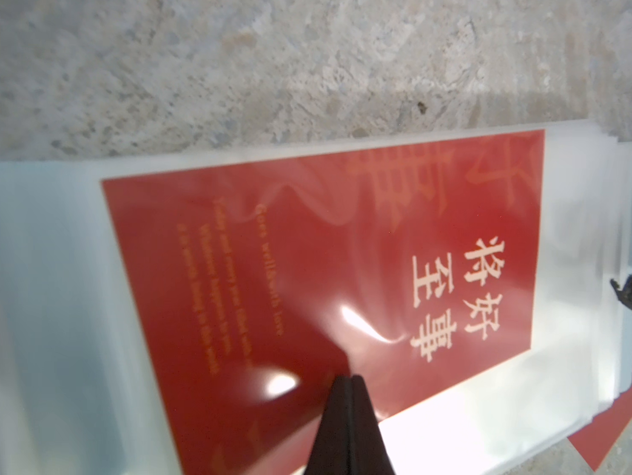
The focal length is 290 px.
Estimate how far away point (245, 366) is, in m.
0.087
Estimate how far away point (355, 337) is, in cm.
9.9
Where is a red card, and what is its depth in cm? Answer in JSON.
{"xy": [308, 269], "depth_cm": 9.1}
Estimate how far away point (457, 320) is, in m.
0.115
